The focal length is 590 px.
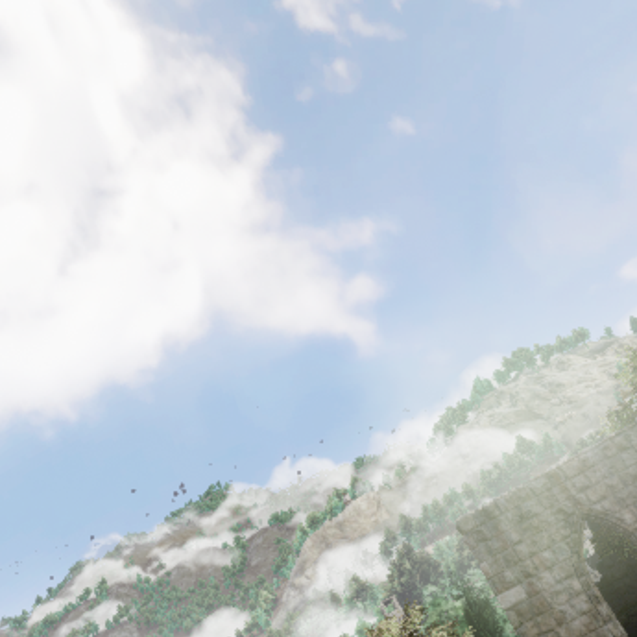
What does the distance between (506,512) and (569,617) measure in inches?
112

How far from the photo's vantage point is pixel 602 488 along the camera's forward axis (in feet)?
50.1

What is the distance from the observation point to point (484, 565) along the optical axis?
15192 mm

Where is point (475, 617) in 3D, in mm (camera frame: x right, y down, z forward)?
(8750, 16715, 31920)

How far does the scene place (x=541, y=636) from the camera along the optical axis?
46.7ft

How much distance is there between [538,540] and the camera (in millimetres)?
15175

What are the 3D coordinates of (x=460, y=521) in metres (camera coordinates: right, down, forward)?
(3.92, 5.64, 15.88)

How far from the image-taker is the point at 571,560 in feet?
48.4

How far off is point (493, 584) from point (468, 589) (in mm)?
18883

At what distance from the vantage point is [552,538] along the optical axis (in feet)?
49.5

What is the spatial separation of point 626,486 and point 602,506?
84cm

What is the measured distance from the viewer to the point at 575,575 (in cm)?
1459

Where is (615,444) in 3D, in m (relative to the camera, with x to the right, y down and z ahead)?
(8.08, 3.48, 15.66)

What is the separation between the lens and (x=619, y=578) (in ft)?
62.0

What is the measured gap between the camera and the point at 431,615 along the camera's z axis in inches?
1258

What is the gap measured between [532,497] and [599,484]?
1.75m
